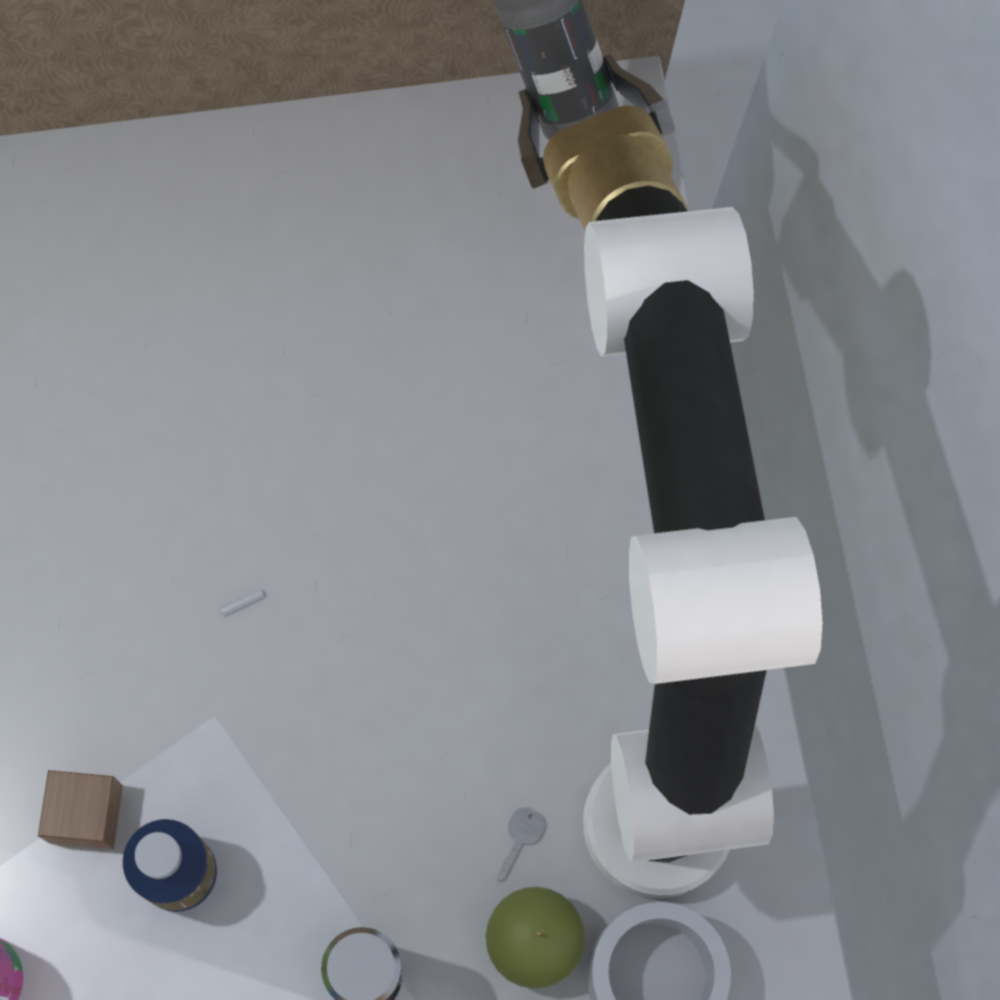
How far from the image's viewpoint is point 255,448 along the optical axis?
150.7 centimetres

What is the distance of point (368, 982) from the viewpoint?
126.3cm

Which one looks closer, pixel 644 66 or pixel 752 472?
pixel 752 472

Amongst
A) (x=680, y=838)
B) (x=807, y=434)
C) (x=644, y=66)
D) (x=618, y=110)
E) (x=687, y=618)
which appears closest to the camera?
(x=687, y=618)

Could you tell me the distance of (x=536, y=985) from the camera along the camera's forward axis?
1.355 meters

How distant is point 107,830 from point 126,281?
17.63 inches

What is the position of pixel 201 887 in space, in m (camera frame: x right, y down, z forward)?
(-0.212, 0.275, 1.352)

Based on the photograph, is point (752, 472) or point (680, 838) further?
point (680, 838)

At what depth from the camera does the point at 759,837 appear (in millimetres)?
1232

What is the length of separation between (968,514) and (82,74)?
76.2 centimetres

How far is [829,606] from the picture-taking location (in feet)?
5.714

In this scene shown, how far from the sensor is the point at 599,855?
139.4 centimetres

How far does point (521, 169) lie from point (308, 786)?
539mm

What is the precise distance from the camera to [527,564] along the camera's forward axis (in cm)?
148.9

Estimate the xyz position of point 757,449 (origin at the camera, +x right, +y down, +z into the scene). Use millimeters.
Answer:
(262, -51, 1943)

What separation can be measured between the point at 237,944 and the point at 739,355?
860mm

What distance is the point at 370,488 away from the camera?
4.925 ft
